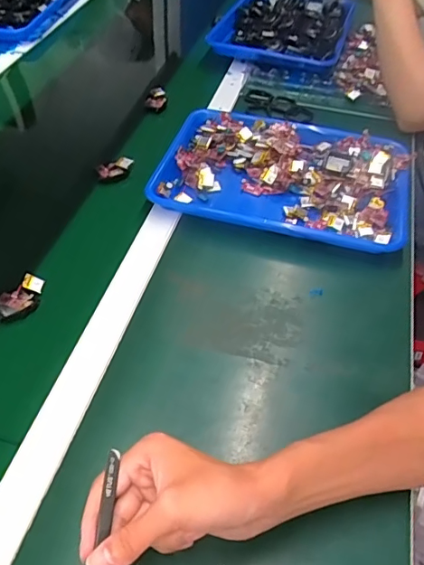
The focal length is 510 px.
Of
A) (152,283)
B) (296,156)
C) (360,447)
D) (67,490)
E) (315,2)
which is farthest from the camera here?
(315,2)

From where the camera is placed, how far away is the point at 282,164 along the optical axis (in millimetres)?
716

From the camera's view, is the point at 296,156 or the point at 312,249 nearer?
the point at 312,249

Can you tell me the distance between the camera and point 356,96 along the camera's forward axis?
2.914 feet

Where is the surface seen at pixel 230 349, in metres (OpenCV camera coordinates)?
(0.019, 0.070, 0.528)

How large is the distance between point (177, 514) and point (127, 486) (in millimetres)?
54

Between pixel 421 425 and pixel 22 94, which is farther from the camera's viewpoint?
pixel 22 94

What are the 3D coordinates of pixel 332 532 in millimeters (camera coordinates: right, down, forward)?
(96, 199, 402)

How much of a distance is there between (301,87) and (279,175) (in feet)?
0.997

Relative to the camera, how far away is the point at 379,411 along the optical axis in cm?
42.7

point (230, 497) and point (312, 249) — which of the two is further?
point (312, 249)

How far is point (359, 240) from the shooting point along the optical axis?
0.618 meters

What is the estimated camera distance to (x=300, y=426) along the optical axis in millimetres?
471

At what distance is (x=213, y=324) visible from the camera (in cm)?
54.7

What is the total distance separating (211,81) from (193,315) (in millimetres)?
648

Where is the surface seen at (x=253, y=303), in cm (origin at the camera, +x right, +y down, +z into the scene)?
(4.7, 2.4, 57.5)

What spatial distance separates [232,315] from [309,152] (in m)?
0.328

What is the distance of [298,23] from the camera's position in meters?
1.035

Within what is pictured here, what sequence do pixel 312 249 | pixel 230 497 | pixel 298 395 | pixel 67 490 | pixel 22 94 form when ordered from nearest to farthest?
pixel 230 497 → pixel 67 490 → pixel 298 395 → pixel 312 249 → pixel 22 94

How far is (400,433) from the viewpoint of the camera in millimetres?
403

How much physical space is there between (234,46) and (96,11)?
55.4 cm

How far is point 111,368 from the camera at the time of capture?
0.494 m

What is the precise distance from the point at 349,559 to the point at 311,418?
0.402 feet
